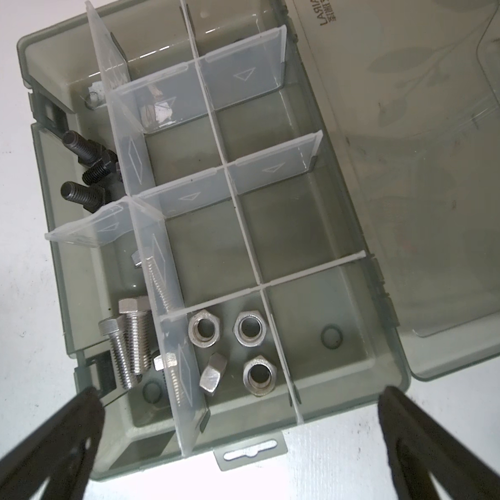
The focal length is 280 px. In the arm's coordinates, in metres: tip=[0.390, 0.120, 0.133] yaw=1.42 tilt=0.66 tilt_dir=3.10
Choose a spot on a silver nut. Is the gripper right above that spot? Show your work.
Silver nut: at (257, 377)
Spot straight below the gripper: (250, 348)
Error right in the picture ≈ 0.004 m
Error up in the picture ≈ -0.021 m
Picture right, in the arm's axes = (cos(yaw), sin(yaw)) = (cos(1.42), sin(1.42)) = (0.150, 0.989)
Picture up, in the arm's axes = (-sin(yaw), cos(yaw)) = (-0.989, 0.150)
Move = error right · picture right + error up · picture up = 0.004 · (0.150, 0.989) + (-0.021) · (-0.989, 0.150) = (0.021, 0.001) m
Goal = tip + move = (0.390, 0.120) + (0.021, 0.001) = (0.411, 0.121) m
Length of the move = √(0.021² + 0.001²) = 0.021 m
Lined up (within 0.02 m)? 0.021 ≥ 0.02, so no
